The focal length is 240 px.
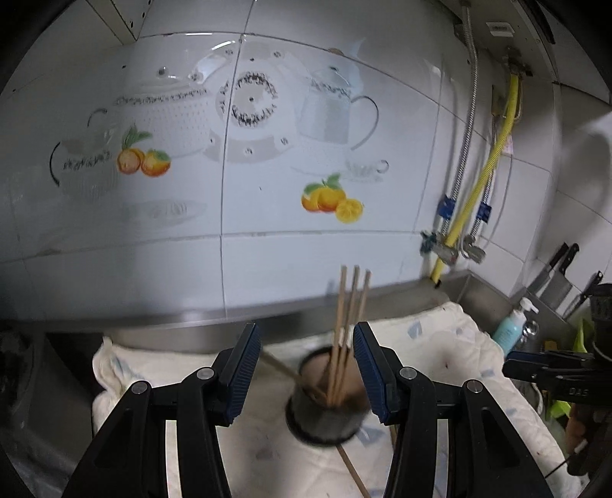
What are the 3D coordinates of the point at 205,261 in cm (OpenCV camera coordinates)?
(-12.6, -0.6, 27.7)

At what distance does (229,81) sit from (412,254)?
0.424m

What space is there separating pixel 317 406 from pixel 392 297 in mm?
278

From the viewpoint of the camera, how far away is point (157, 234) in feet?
0.767

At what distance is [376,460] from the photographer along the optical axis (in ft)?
0.761

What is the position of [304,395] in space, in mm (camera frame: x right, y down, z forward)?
(-3, 136, 223)

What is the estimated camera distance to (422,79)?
25.5cm

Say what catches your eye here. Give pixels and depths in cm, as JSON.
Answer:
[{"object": "white quilted cloth", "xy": [439, 344], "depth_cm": 44.4}, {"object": "dark round utensil holder", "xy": [325, 417], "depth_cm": 21.3}]

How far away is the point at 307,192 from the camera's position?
287mm

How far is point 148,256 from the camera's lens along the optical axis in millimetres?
240

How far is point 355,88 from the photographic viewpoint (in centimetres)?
23.7

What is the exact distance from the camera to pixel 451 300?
1.884 feet

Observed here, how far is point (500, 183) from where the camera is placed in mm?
432

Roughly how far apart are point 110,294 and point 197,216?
0.169m

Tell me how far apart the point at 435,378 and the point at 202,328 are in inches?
16.33

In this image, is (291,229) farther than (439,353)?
No

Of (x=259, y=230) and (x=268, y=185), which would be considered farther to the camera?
(x=259, y=230)

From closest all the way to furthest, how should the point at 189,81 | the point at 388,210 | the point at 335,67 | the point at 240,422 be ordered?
the point at 189,81, the point at 335,67, the point at 240,422, the point at 388,210
